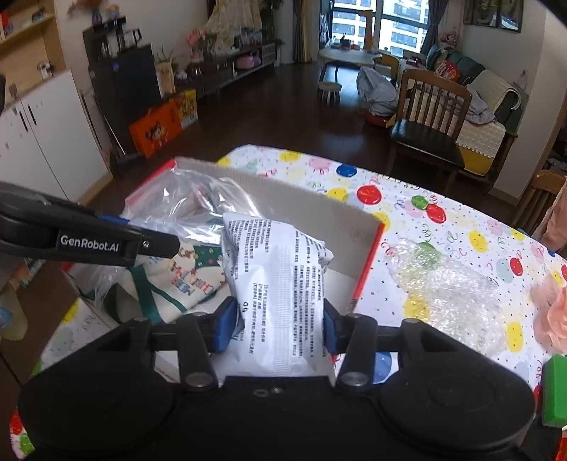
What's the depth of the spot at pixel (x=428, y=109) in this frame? Around 1.28 meters.
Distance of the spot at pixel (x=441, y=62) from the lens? Around 2.31 meters.
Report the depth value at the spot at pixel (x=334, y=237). Around 0.29 meters.
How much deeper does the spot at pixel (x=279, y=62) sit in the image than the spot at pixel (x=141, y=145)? Around 1.83 meters.
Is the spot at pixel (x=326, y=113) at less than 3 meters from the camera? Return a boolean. True
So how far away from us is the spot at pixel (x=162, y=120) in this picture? Around 1.89 meters.
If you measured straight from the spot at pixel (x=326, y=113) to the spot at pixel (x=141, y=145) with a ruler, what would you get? Around 1.70 meters.
